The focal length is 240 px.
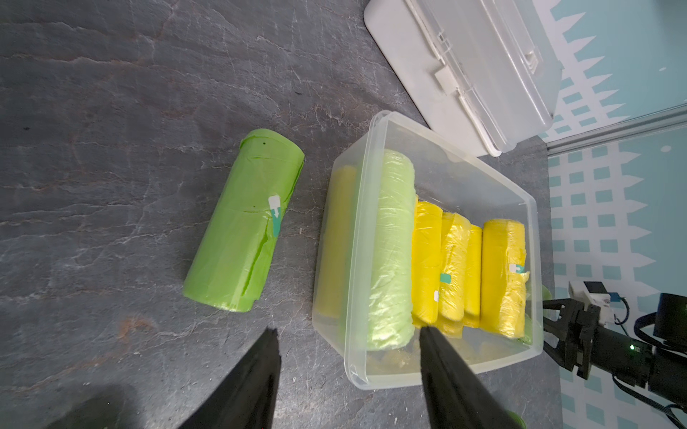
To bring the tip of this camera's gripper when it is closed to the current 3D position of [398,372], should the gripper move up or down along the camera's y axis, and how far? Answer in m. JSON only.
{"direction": "down", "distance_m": 0.060}

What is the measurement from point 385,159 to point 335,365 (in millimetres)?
197

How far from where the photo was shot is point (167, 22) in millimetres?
194

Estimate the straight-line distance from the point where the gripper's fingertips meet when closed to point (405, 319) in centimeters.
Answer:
8.7

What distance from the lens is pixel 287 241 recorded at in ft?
0.753

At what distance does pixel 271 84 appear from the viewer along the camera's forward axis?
238 mm

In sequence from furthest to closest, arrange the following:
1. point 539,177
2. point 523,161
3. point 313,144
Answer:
1. point 539,177
2. point 523,161
3. point 313,144

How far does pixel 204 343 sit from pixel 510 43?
395 mm

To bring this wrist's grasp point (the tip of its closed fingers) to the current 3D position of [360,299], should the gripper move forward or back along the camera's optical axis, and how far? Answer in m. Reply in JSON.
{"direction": "forward", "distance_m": 0.063}

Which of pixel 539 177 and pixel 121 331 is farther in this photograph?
pixel 539 177

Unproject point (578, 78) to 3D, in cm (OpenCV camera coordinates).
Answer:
(49.0, -25.8, 50.7)

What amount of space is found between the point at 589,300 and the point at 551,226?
34.8cm

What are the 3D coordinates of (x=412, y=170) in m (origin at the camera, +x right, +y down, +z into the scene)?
(0.055, -0.030, 0.203)

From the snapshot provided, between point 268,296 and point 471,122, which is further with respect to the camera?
point 471,122

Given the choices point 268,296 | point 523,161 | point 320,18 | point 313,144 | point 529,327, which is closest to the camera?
point 268,296

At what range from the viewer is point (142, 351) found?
16.4 centimetres

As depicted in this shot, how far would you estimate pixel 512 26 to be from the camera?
26.9 centimetres

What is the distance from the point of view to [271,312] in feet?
0.703

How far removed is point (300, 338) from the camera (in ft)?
0.741

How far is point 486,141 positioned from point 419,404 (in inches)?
13.10

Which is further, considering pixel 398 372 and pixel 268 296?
pixel 268 296

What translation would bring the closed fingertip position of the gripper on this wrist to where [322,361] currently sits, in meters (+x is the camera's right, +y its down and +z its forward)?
(-0.024, 0.091, 0.140)

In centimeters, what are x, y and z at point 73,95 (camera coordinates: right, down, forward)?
(-18.1, -7.0, 15.9)

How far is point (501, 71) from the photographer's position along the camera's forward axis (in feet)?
0.897

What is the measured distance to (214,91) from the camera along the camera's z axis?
20.8 centimetres

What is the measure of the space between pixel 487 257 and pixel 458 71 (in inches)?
8.96

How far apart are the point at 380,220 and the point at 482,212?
27.9 cm
